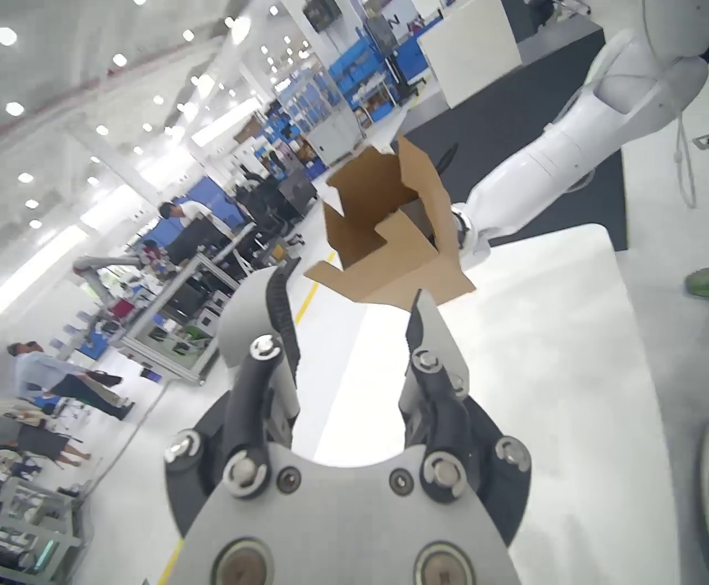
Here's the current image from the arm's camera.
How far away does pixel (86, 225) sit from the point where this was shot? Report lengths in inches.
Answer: 242.3 inches
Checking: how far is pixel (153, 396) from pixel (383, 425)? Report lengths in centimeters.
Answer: 420.2 centimeters
